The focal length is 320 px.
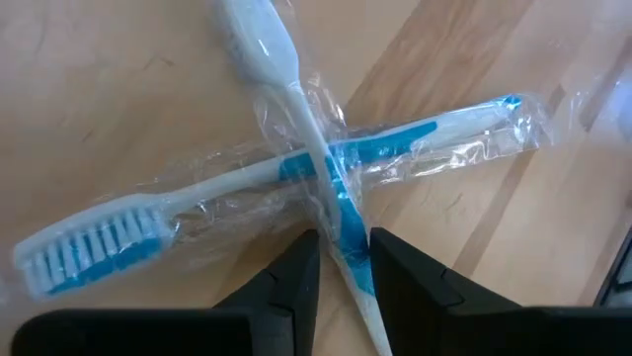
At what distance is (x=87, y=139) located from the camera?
8.1 cm

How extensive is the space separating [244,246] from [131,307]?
0.035 meters

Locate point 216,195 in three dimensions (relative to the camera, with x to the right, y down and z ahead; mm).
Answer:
(-30, 4, 94)

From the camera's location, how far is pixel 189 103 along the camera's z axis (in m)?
0.090

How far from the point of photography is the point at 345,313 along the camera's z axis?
12.4 centimetres

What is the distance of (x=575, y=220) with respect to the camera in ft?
0.626

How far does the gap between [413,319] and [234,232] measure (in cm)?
5.8

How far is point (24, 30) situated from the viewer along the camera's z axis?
73 mm

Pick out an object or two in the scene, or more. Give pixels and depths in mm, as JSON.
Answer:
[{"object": "blue-and-white handle", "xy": [346, 222], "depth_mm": 105}]

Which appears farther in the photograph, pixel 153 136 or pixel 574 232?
pixel 574 232

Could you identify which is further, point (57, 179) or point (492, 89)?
point (492, 89)

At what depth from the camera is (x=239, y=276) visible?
10.3 centimetres

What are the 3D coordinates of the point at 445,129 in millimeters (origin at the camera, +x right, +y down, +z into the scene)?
(50, -21, 126)

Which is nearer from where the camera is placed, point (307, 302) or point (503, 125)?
point (307, 302)

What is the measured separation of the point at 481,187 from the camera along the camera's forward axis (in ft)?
0.490

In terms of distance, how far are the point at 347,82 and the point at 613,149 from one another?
7.84 inches

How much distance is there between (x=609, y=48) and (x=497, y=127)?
0.355 feet

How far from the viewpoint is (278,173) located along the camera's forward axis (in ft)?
0.330
